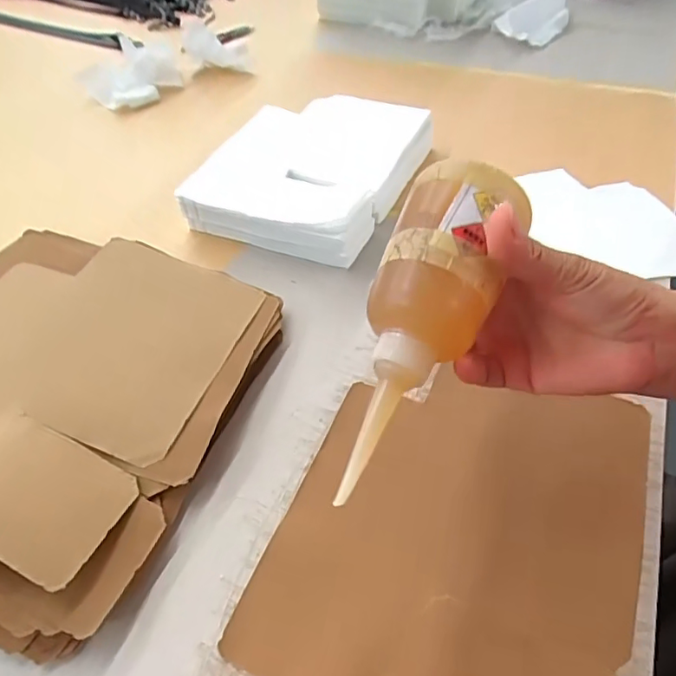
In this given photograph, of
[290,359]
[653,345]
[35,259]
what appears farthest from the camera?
[35,259]

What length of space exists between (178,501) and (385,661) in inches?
5.72

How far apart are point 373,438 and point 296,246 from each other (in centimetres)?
27.0

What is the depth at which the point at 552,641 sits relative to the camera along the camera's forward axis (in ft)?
0.901

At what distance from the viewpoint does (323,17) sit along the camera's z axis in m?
0.910

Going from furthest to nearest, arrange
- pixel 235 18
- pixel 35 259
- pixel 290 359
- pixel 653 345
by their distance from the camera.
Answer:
pixel 235 18
pixel 35 259
pixel 290 359
pixel 653 345

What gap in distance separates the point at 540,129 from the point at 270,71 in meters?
0.452

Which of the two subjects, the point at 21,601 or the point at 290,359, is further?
the point at 290,359

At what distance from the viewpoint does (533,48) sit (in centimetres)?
77.5

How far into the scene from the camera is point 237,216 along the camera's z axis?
476 mm

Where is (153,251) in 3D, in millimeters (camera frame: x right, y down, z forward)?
(-152, -71, 443)

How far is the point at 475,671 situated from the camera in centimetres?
26.7

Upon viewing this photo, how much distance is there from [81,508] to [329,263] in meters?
0.274

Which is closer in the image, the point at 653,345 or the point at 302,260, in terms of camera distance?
the point at 653,345

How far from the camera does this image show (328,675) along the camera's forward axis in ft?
0.888

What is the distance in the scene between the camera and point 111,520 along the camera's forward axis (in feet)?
0.993

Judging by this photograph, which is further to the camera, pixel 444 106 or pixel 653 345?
pixel 444 106

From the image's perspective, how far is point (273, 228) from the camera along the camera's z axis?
0.468 m

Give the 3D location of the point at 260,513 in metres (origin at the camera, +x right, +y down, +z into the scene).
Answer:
(-0.047, 0.106, 0.326)

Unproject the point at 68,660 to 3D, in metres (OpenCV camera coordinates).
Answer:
(-0.138, 0.165, 0.275)

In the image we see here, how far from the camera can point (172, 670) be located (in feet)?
0.892

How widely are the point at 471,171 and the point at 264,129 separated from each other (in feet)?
1.273

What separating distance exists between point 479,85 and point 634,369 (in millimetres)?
582
